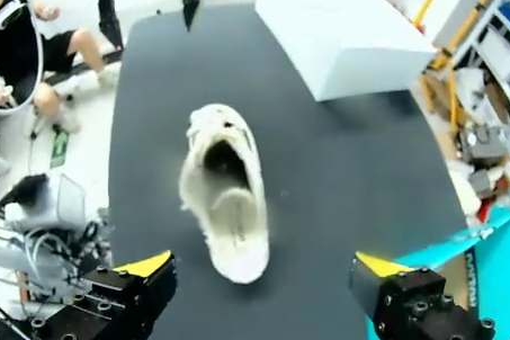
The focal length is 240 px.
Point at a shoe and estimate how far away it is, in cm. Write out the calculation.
Location: (221, 178)
Edges: (181, 199), (264, 190)
Apparent size = √((264 − 181)² + (199 − 190)²) = 83 px
Real size ≈ 9.6 cm
Distance from the camera = focal length × real size / apparent size = 240 × 9.6 / 83 = 27.8 cm
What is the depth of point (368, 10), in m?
0.489
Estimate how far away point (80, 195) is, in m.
0.877
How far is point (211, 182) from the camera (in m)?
0.294
